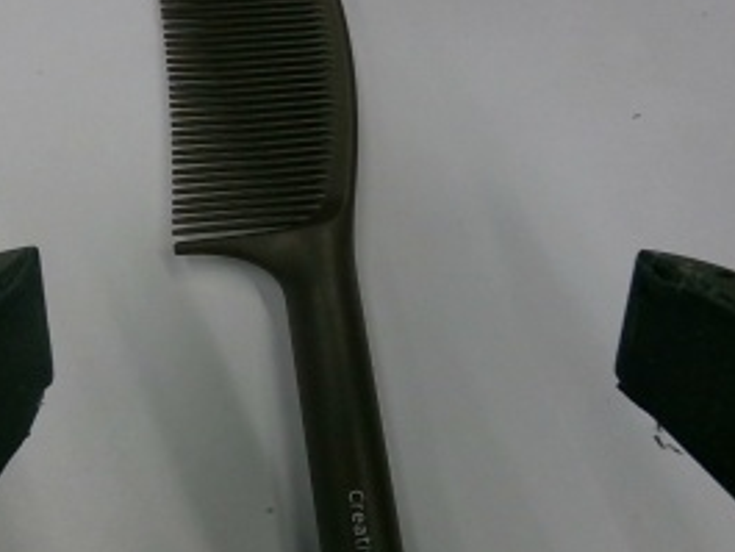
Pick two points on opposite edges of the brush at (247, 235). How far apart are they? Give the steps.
True size: about 4.5 cm
Edges: (177, 243), (351, 225)
Size in the image = sqrt((351 - 177)^2 + (243 - 225)^2) = 175 px
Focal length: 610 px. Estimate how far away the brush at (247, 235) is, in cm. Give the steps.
Distance = focal length * true size / size in the image = 610 * 4.5 / 175 = 15.7 cm
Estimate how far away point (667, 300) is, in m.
0.081
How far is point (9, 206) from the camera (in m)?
0.151
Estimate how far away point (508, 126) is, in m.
0.181
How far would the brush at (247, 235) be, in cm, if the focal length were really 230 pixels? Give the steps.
Distance = focal length * true size / size in the image = 230 * 4.5 / 175 = 5.9 cm
